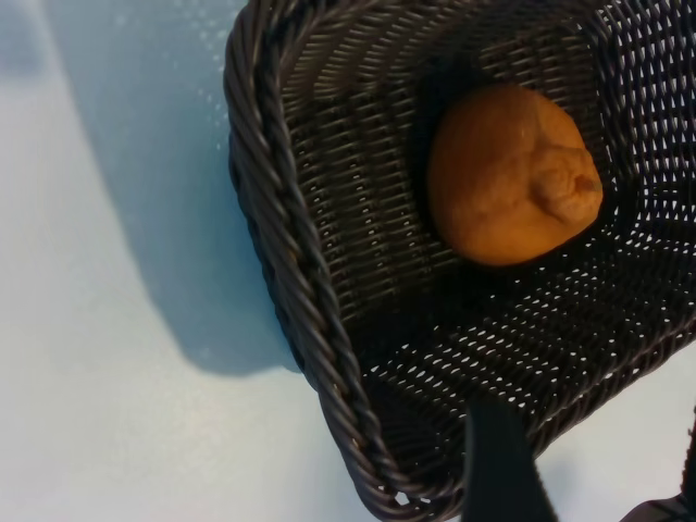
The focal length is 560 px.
Estimate the distance between the camera and the orange seen at (511, 174). In centimeters, please. 25.3
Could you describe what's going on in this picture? A dark brown woven basket sits on a pale surface, casting a bluish shadow to its left. Inside it is a single rounded orange object with a knobbly bump at one end. Blurry dark parts, probably the gripper's, poke in at the bottom and the lower right corner.
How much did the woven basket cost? Can't tell from the photo.
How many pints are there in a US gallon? There are eight pints in a US gallon.
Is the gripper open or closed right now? It looks open, with a gap between the dark parts at the bottom and lower right.
How far away does the spot at pixel (595, 439) sit from the point where this was shot (centimeters)? 41.9
What depth would a depth sensor at the camera report for the spot at pixel (620, 239) (centimeters)? 33.8
What distance is the spot at pixel (555, 477) from the camera at (centimeters)? 39.9
